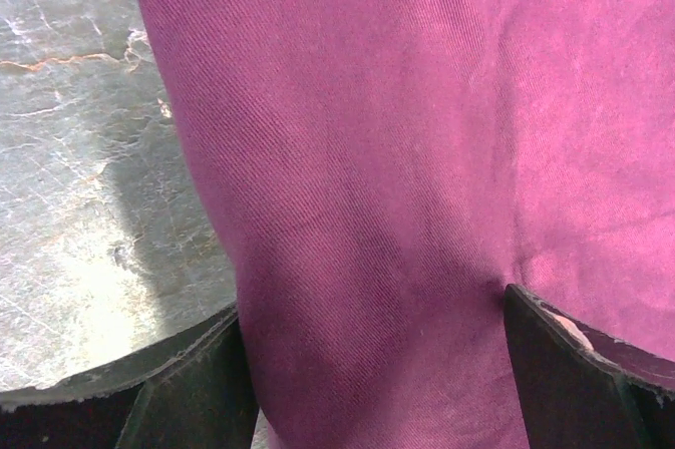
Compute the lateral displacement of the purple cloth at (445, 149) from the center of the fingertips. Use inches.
To line the gripper up with the purple cloth at (445, 149), it needs to move 0.7 inches to the right.

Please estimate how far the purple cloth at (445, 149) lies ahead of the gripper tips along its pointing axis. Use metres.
Projected onto the approach axis, the distance from the fingertips to the purple cloth at (445, 149) comes to 0.027 metres.

